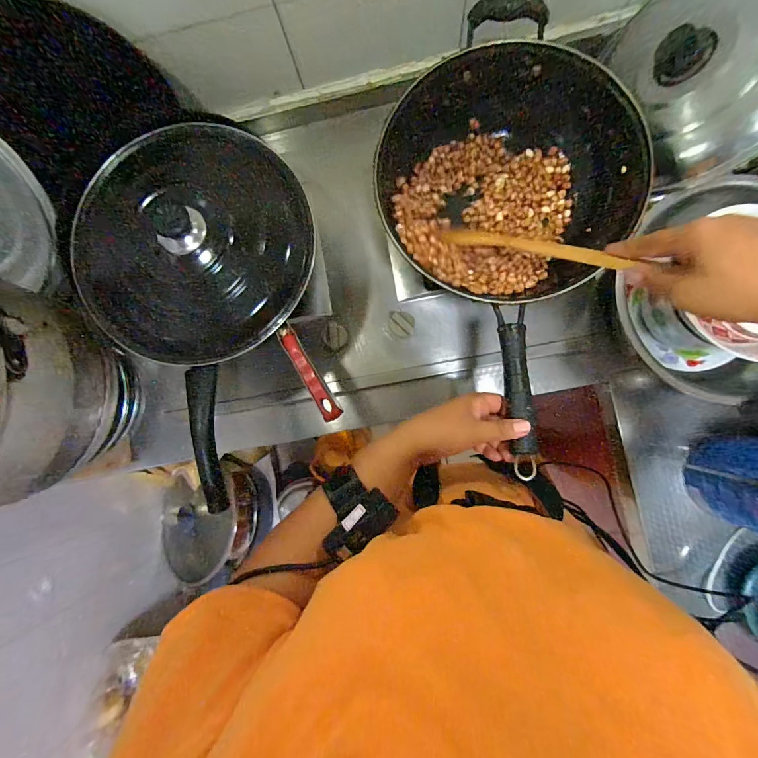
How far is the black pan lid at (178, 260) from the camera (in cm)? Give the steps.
Edge pixels: (70, 245), (316, 245)
Actual size ~ 30.9 cm
Size in the image = 316 - 70 = 246 px
Focal length ~ 390 px
Distance from the camera = focal length * actual size / size in the image = 390 * 30.9 / 246 = 49.0 cm
